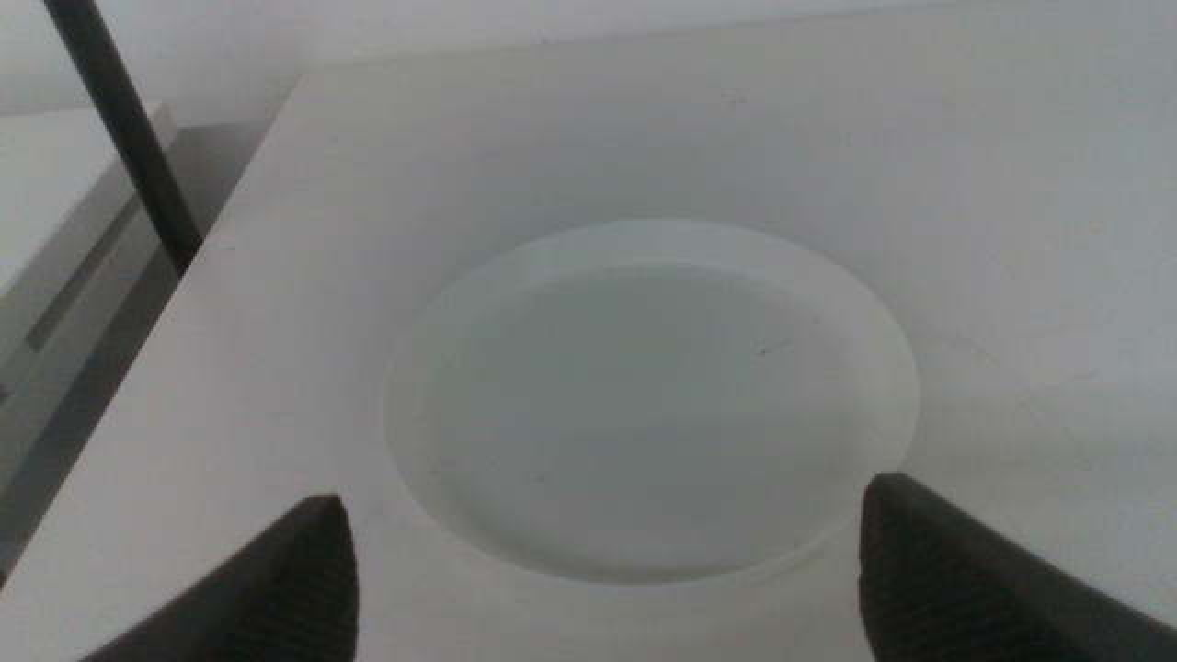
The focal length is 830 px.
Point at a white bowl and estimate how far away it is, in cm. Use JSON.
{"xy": [655, 396], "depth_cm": 30.7}
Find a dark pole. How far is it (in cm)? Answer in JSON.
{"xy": [120, 129], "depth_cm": 38.7}
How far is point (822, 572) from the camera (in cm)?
24.2
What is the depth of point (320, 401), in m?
0.325
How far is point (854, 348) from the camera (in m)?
0.317
